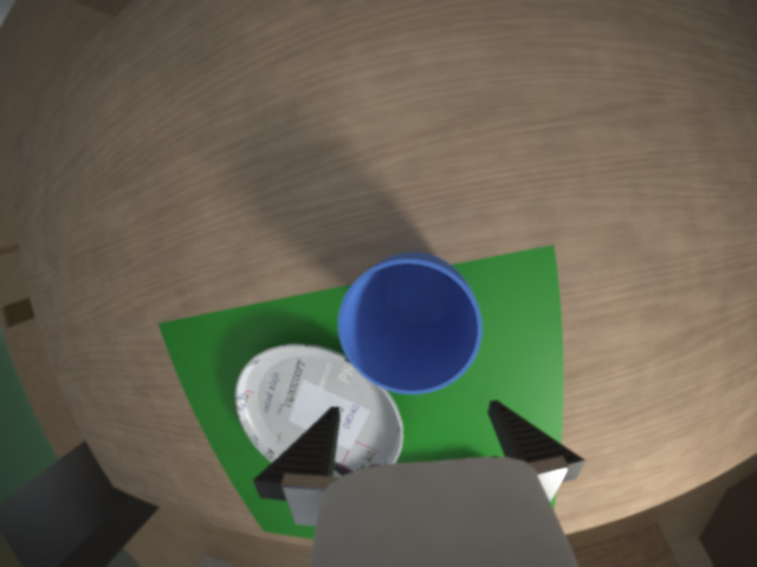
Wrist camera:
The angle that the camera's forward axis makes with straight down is 17 deg.
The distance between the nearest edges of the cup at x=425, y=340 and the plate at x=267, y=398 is 4.2 cm.
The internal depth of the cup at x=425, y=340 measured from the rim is 9.1 cm.
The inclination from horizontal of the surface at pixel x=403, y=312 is 1 deg.
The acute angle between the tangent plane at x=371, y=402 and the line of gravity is 90 deg.
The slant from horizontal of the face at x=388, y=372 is 89 deg.
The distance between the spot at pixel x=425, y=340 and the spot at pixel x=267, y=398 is 19.8 cm.
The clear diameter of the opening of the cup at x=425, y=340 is 8.6 cm.
